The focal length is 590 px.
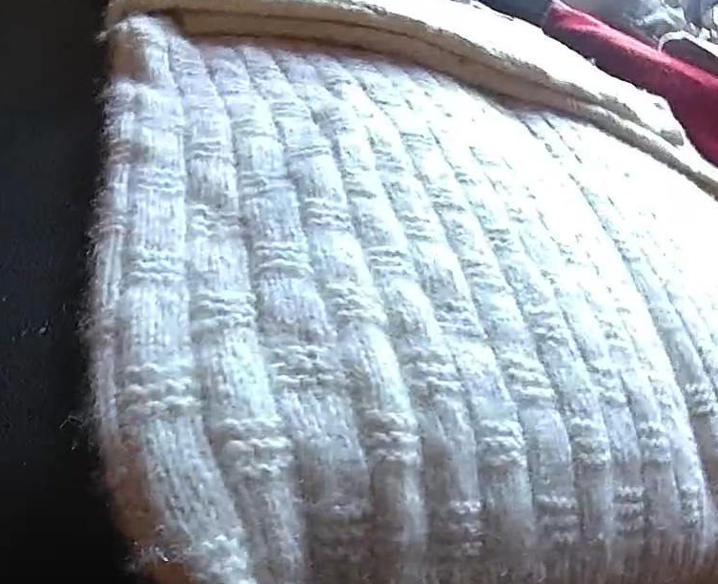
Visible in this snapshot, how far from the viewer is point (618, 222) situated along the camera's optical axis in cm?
24.6

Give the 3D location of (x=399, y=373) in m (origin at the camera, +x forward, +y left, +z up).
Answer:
(0.136, -0.009, -0.019)

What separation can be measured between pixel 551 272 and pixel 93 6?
0.275 metres

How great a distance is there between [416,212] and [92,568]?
140mm

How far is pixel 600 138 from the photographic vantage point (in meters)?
0.334

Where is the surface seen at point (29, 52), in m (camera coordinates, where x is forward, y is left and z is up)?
(0.224, 0.139, 0.121)

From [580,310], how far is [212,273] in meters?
0.114

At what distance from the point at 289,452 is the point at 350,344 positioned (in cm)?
3.4

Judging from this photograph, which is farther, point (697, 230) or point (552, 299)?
point (697, 230)

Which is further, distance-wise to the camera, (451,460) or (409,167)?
(409,167)

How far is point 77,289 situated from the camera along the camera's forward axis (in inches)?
5.69

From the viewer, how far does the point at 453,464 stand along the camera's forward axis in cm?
12.5

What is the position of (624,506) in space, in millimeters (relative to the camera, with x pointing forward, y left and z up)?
(138, -73, -51)

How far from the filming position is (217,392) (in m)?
0.120

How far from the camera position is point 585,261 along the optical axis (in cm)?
20.6

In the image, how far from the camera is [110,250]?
14.2 centimetres

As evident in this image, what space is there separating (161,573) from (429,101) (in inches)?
9.43

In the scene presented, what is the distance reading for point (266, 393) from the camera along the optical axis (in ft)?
0.404

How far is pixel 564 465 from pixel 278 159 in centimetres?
12.8

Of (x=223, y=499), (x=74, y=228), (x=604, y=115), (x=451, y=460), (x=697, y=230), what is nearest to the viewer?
(x=223, y=499)

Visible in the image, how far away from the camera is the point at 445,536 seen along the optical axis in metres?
0.117

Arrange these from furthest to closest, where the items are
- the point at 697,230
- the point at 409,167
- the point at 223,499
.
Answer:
1. the point at 697,230
2. the point at 409,167
3. the point at 223,499

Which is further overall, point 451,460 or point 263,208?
point 263,208
